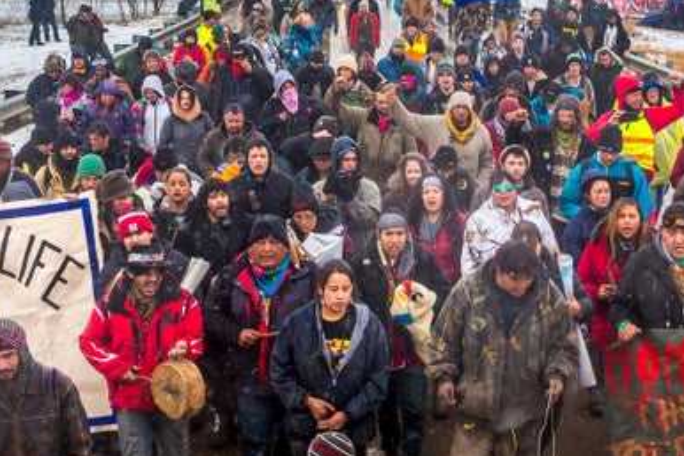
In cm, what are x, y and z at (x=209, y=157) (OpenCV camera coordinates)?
(-122, -67, 852)

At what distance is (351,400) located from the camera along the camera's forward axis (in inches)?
193

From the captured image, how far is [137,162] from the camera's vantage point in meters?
9.30

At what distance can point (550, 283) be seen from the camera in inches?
194

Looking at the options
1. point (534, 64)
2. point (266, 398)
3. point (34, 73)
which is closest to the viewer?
point (266, 398)

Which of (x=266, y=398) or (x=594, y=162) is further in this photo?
(x=594, y=162)

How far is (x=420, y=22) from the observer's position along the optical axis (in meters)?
17.8

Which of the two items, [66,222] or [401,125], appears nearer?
[66,222]

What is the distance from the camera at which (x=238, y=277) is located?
545cm

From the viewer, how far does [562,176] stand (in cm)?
946

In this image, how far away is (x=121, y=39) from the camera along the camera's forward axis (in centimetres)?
2949

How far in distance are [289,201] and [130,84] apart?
829 cm

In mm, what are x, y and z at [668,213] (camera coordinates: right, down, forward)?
(1876, -76, 4956)

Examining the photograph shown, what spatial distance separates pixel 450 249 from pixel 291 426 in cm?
217

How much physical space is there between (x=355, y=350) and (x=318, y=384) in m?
0.27

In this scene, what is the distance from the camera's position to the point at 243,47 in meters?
11.2

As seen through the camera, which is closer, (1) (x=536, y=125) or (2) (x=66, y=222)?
(2) (x=66, y=222)

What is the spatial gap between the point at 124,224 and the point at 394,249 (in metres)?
1.65

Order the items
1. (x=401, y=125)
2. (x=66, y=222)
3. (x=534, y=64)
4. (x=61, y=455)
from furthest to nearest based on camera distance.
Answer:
(x=534, y=64) → (x=401, y=125) → (x=66, y=222) → (x=61, y=455)

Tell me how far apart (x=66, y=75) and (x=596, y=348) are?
8.69 m

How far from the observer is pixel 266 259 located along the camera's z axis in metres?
5.33

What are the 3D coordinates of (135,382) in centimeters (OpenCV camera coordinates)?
(-111, 83, 510)

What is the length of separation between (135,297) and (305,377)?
3.52ft
